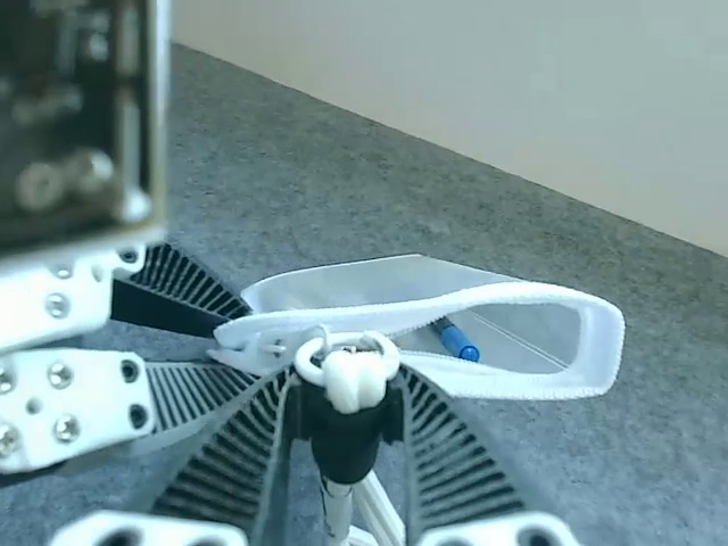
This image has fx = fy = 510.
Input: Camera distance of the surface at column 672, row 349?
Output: Approx. 36.4 centimetres.
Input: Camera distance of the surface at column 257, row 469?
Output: Approx. 9.0 centimetres.
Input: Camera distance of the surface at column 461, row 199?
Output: Approx. 46.0 centimetres.
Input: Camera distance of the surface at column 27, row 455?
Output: Approx. 11.1 centimetres.
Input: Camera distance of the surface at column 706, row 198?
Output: Approx. 43.4 centimetres.
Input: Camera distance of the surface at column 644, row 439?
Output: Approx. 30.6 centimetres.
